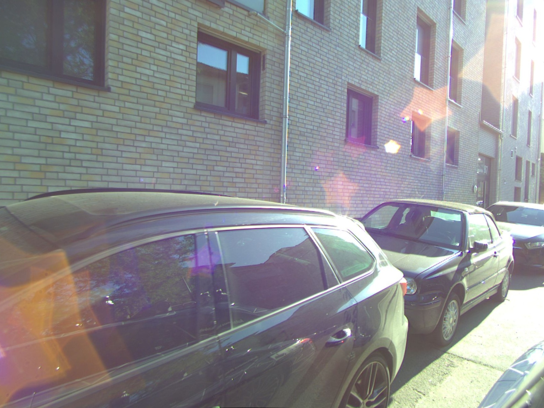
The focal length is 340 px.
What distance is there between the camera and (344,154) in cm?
762

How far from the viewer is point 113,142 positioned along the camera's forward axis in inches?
170

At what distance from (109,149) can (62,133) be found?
562 mm

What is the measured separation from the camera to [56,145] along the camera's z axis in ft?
12.6

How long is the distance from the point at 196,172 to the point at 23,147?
7.29 ft

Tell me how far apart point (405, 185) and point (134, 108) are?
7797 mm

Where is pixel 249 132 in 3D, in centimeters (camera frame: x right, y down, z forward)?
(-40, -118, 576)

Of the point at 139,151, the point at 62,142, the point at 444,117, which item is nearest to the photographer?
the point at 62,142

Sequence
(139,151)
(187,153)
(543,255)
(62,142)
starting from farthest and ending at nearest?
(543,255), (187,153), (139,151), (62,142)

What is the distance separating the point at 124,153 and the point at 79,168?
0.60 m

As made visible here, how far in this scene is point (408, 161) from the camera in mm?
9821

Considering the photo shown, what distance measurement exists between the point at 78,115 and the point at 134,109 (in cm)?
71

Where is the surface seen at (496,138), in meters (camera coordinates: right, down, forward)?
(10.20, -2.89, 16.12)

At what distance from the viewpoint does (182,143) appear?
4.95m

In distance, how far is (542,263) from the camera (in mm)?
7464

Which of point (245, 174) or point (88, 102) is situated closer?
point (88, 102)

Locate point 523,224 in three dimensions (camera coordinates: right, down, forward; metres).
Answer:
(5.57, 0.45, 7.94)

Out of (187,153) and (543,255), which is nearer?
(187,153)

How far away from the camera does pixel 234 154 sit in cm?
556

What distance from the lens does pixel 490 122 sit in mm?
14706

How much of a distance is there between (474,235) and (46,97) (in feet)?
17.5

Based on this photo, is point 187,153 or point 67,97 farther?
point 187,153

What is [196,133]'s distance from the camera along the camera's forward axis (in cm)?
511
